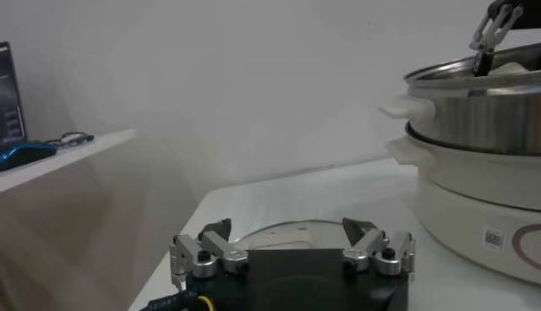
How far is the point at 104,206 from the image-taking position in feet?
2.804

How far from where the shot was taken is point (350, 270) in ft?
0.533

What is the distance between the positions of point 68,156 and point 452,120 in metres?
0.569

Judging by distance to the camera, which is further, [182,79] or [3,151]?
[182,79]

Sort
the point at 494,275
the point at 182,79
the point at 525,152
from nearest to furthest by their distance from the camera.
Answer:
the point at 525,152
the point at 494,275
the point at 182,79

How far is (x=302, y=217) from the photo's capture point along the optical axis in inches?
20.91

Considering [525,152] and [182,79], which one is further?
[182,79]

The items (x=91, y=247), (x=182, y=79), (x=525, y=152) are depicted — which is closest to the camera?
(x=525, y=152)

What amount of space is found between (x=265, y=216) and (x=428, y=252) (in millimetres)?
295

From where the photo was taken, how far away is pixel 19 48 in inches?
28.90

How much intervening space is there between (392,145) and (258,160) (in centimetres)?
42.5

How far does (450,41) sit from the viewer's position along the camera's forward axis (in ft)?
2.055

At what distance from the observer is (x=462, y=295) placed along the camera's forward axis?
0.964 ft

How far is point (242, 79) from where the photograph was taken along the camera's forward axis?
2.298 ft

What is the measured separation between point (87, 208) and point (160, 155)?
31.5 cm

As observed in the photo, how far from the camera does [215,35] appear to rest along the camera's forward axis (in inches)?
26.60

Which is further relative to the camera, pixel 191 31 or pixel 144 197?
pixel 144 197

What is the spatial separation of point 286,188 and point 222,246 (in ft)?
1.654

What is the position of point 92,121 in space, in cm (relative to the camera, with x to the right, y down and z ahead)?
(-49.9, -10.9, 77.5)

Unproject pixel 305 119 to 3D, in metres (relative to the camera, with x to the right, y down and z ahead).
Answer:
(0.089, -0.103, 0.714)

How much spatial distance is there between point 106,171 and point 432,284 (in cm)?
84.5

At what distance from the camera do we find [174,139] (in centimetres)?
76.6

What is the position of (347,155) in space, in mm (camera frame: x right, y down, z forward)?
(201, -11, 728)
